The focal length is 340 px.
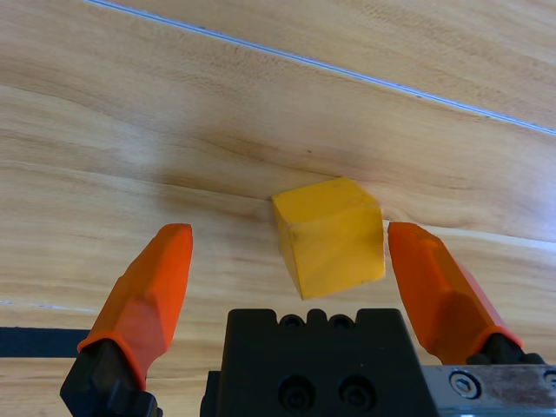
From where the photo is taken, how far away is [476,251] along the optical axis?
0.21 m

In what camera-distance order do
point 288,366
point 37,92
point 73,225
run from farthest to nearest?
point 73,225 → point 37,92 → point 288,366

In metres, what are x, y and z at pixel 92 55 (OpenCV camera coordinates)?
(-0.072, -0.062, 0.131)

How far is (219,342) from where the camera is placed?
20.1 cm

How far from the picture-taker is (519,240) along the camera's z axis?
0.22 m

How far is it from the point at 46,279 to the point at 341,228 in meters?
0.14

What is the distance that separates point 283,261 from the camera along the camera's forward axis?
0.614 feet

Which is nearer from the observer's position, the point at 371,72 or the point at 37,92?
the point at 37,92

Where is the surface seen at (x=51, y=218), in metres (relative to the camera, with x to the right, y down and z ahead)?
(-0.102, 0.001, 0.152)

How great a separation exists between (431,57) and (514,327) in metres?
0.22

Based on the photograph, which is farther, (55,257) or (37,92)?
(55,257)

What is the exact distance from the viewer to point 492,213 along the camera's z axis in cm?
20.5

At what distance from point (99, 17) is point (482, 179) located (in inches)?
7.99

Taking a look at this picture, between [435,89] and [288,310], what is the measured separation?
0.14m

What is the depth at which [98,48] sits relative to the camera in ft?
0.43

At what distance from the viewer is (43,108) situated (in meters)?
0.13

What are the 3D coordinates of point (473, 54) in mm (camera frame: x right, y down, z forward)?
(94, -78, 162)

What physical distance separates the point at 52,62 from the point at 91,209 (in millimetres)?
61

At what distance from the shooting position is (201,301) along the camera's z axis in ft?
0.61

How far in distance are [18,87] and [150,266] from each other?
9.2 centimetres

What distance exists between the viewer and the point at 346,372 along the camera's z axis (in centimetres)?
6.1

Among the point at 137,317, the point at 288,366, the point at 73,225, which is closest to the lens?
the point at 288,366
